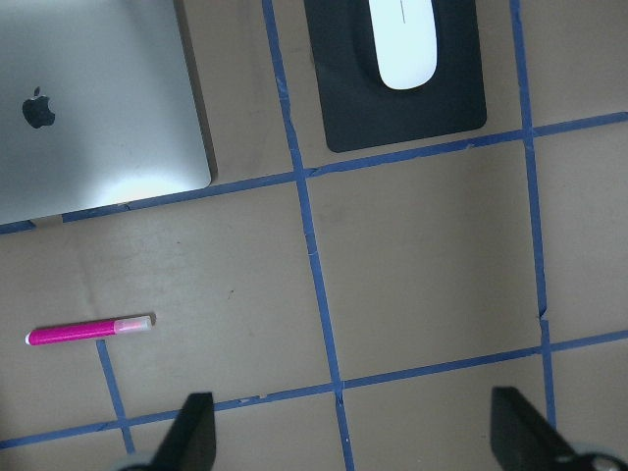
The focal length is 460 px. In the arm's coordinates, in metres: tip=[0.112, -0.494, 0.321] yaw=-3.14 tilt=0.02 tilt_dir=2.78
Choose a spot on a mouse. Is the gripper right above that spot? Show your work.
Mouse: at (402, 24)
Spot straight below the gripper: (323, 253)
Offset right in the picture ≈ 0.079 m
Offset up in the picture ≈ 0.226 m
Picture right, in the arm's axes = (cos(yaw), sin(yaw)) = (cos(-3.14), sin(-3.14)) = (-1.000, -0.002)
Picture up, in the arm's axes = (-sin(yaw), cos(yaw)) = (0.002, -1.000)
Move = offset right × picture right + offset up × picture up = 0.079 × (-1.000, -0.002) + 0.226 × (0.002, -1.000) = (-0.079, -0.226) m
Target = tip + move = (0.112, -0.494) + (-0.079, -0.226) = (0.033, -0.720) m
Distance to move = √((-0.079)² + (-0.226)²) = 0.239 m
Lined up (within 0.02 m)? 0.239 ≥ 0.02, so no
